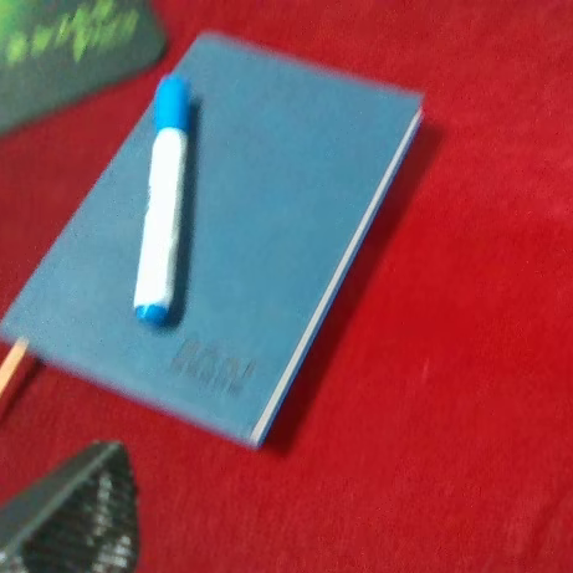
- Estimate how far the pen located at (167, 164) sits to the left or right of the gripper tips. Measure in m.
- 0.120 metres to the left
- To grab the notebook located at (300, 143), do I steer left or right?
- left
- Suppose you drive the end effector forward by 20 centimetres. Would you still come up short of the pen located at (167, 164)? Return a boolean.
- true
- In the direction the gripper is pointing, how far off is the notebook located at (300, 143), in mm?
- about 338 millimetres
